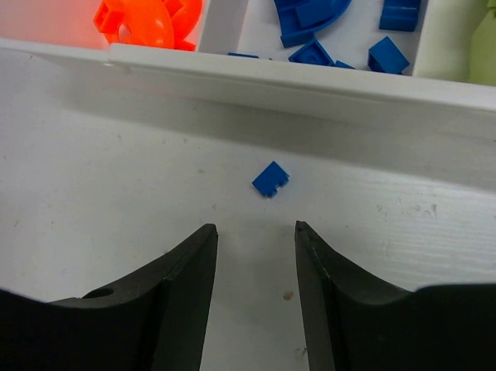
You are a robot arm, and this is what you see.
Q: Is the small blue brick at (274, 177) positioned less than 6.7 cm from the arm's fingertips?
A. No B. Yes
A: B
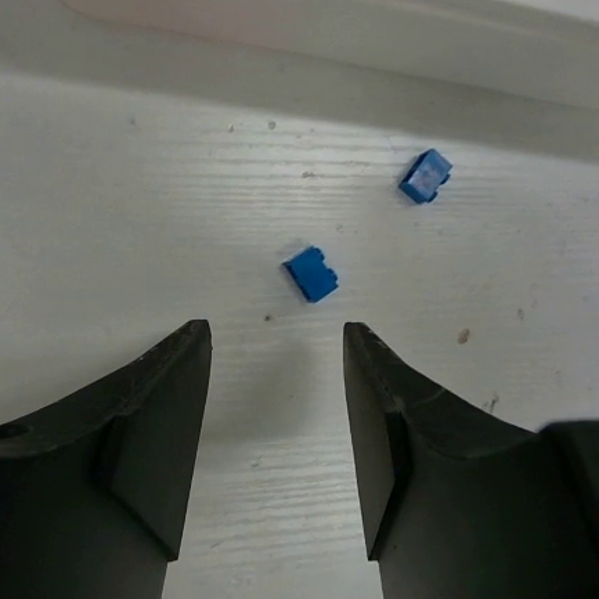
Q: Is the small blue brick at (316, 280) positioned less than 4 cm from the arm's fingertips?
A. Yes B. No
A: A
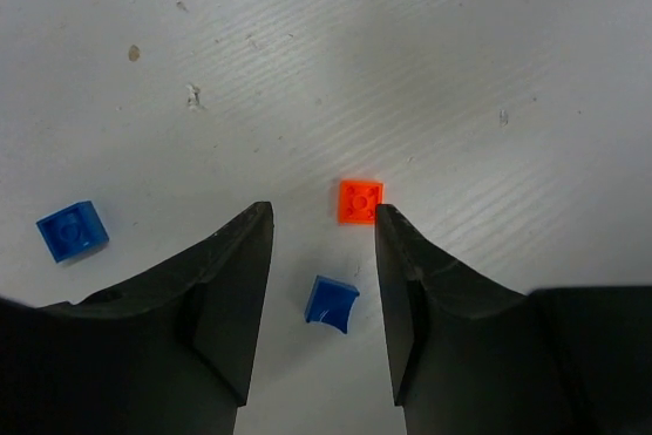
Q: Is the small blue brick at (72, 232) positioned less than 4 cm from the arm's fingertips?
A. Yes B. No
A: B
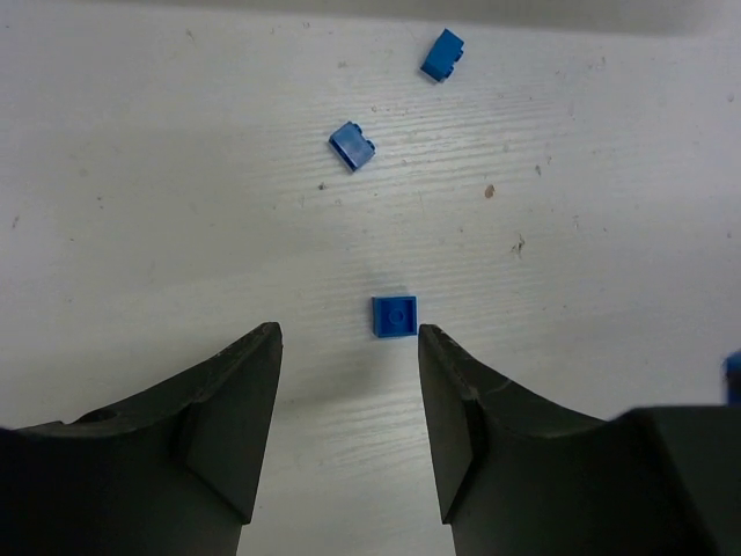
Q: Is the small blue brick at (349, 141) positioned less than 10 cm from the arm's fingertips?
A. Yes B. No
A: A
